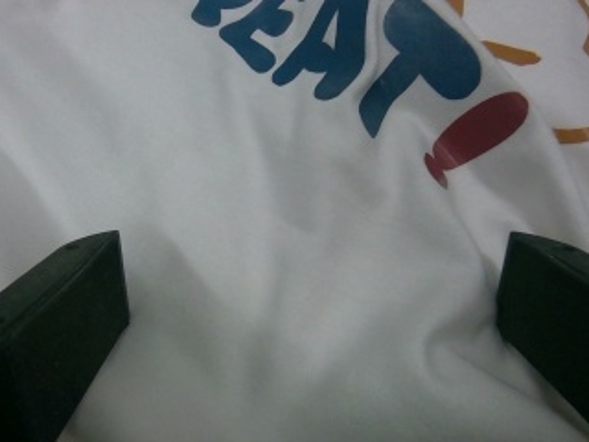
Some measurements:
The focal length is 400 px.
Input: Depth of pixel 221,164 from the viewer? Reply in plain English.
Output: The estimated depth of pixel 221,164 from the camera is 0.141 meters.
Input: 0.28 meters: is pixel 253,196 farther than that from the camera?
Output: No
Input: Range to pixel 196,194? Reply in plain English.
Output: The range from the camera to pixel 196,194 is 0.136 meters.
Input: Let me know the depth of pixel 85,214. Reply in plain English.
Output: Judging by eye, pixel 85,214 is 0.123 meters from the camera.
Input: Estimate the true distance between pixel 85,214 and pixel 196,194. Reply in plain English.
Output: The real-world distance between pixel 85,214 and pixel 196,194 is approximately 0.035 meters.
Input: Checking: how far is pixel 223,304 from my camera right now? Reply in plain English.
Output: The estimated depth of pixel 223,304 from the camera is 0.121 meters.
